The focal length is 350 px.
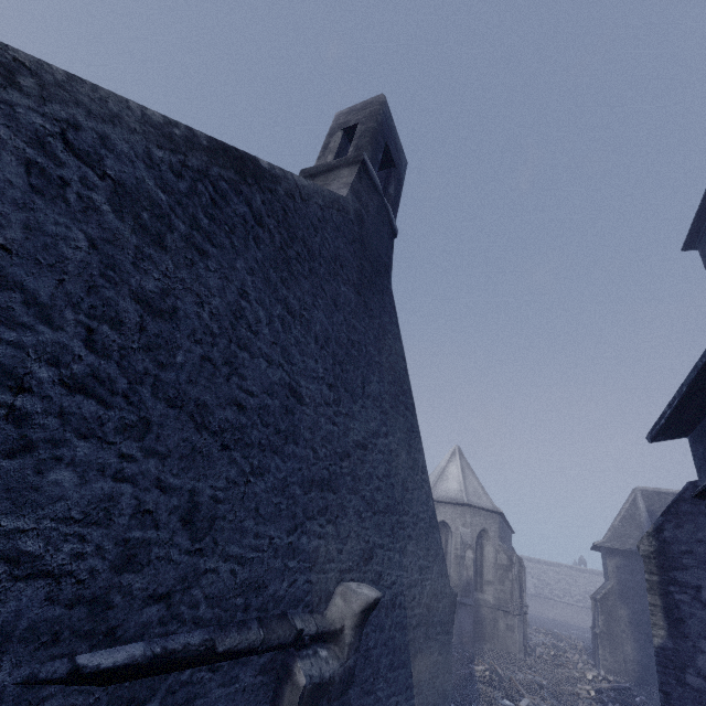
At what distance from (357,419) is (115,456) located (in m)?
3.53

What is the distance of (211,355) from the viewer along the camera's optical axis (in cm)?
290

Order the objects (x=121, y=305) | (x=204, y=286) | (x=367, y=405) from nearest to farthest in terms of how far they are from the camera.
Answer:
1. (x=121, y=305)
2. (x=204, y=286)
3. (x=367, y=405)

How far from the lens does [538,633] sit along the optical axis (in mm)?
33938

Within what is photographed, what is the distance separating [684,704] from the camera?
6035 mm

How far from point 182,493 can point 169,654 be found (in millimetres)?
1056

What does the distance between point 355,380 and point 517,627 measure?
22.8 metres

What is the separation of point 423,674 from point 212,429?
7.02m

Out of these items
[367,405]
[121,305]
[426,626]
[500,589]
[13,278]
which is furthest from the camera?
[500,589]

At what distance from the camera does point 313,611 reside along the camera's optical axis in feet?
13.6

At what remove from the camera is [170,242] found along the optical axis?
2578 mm

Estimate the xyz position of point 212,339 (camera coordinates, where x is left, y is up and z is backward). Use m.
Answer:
(1.16, 0.11, -2.91)

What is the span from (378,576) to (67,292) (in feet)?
18.2

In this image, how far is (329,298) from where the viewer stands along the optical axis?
15.7 feet

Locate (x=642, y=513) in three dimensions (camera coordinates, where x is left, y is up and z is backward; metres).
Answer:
(-19.91, -11.03, -24.27)

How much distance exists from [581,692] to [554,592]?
60348 mm

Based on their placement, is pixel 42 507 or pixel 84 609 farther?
pixel 84 609

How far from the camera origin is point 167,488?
2502mm

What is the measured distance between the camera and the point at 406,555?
6398 mm

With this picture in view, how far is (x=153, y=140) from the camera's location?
248 cm

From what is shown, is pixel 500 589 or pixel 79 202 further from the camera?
pixel 500 589

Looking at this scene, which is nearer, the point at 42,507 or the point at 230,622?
the point at 42,507

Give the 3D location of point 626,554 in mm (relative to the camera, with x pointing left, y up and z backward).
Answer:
(-17922, -13215, -23172)
